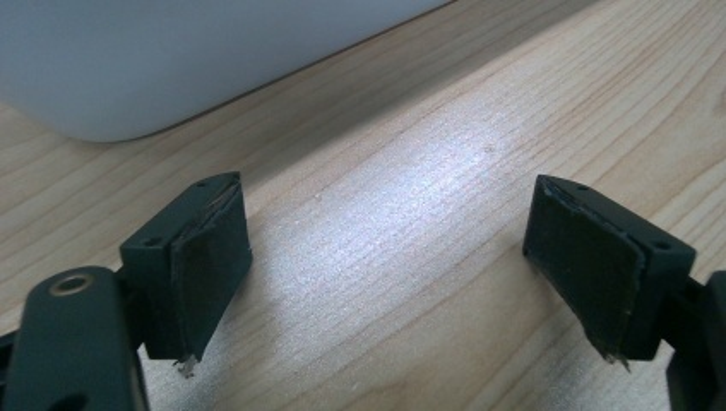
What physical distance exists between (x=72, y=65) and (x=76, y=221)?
0.04 metres

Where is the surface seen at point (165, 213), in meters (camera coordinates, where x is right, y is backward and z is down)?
(-0.040, -0.074, 0.001)

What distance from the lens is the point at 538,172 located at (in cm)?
11.7

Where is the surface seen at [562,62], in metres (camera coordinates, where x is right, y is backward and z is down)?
(0.074, -0.136, -0.053)

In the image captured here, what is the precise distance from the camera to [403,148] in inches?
4.70

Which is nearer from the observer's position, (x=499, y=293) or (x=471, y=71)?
(x=499, y=293)

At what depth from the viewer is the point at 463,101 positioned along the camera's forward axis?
127mm

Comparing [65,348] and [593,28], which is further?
[593,28]

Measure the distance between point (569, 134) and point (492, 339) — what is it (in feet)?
0.24

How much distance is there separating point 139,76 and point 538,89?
0.411 feet

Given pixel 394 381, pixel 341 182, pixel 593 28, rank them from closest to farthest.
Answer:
pixel 394 381
pixel 341 182
pixel 593 28

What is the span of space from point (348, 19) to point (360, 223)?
0.218 feet

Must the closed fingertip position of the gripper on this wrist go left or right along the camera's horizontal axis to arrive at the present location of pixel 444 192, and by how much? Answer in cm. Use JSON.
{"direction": "right", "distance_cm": 2.0}

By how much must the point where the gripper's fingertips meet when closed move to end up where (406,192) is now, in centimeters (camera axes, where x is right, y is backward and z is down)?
(0.8, -0.5, 0.1)

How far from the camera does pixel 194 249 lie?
2.78 inches

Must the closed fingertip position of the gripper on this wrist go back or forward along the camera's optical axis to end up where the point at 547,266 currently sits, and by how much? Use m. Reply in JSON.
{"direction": "back", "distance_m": 0.021}

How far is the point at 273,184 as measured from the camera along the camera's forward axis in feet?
0.37

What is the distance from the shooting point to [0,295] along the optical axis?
0.320ft

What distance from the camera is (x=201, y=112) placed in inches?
4.67

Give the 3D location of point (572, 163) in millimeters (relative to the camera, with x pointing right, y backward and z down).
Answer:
(67, -119, -14)

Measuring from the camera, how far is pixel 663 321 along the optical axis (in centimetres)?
6.0

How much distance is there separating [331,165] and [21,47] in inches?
3.00

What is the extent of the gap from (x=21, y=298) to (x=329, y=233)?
0.08 m

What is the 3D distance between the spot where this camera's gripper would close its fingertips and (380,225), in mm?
10

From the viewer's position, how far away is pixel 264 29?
0.345 feet

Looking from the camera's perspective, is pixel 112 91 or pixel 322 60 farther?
pixel 322 60

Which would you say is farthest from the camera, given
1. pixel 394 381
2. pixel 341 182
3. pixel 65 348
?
pixel 341 182
